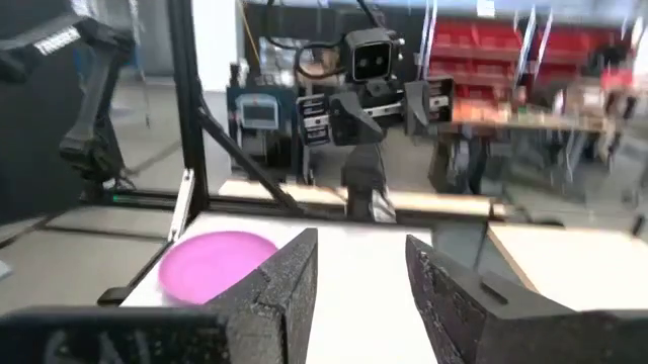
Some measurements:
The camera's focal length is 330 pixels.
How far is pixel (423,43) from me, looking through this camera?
361.0 cm
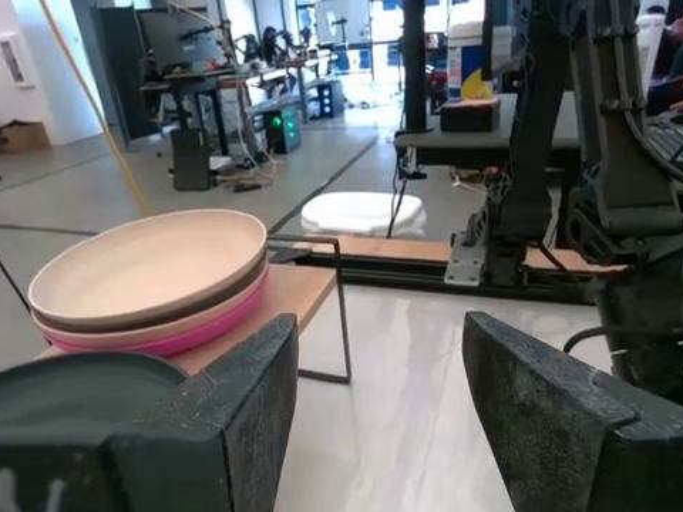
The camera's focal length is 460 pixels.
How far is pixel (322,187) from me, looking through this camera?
359.5 cm
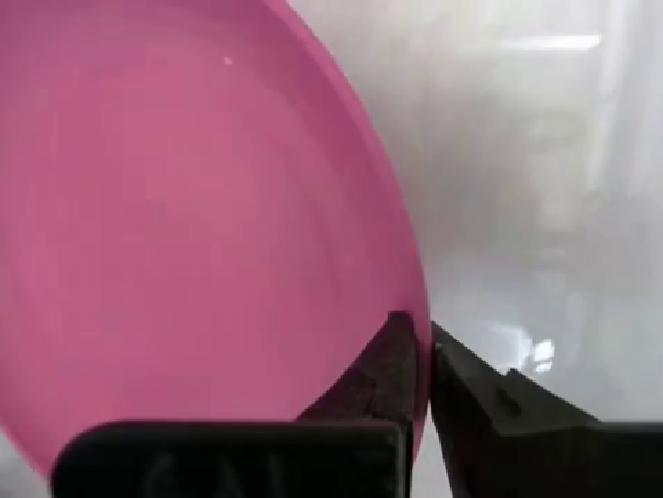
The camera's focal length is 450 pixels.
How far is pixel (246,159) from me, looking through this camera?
12.7 cm
